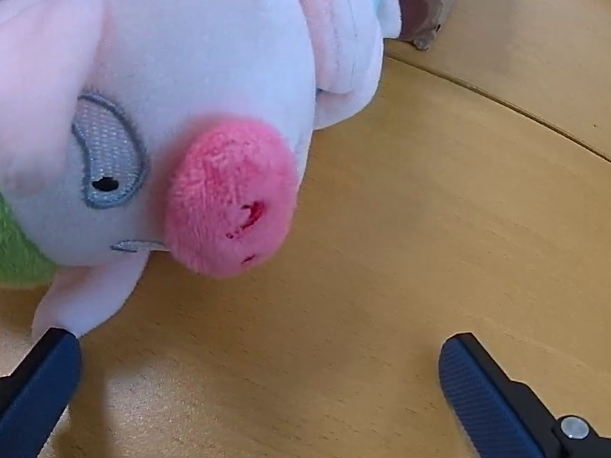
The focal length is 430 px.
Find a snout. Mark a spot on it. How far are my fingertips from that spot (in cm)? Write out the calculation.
Where the fingertips would meet: pixel (261, 325), depth: about 12.9 cm
Snout: pixel (234, 200), depth: about 6.7 cm
Forward = object depth - fingertip depth = 6.7 - 12.9 = -6.2 cm
Right of the fingertips: about -0.5 cm
Down from the fingertips: about -3.8 cm
Straight-line distance = sqrt(forward^2 + right^2 + down^2) = sqrt((-6.2)^2 + (-0.5)^2 + (-3.8)^2) = 7.3 cm
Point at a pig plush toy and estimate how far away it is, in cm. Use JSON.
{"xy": [185, 90], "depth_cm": 6.9}
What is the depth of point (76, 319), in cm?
11.0
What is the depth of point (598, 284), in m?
0.121
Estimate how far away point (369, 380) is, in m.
0.108
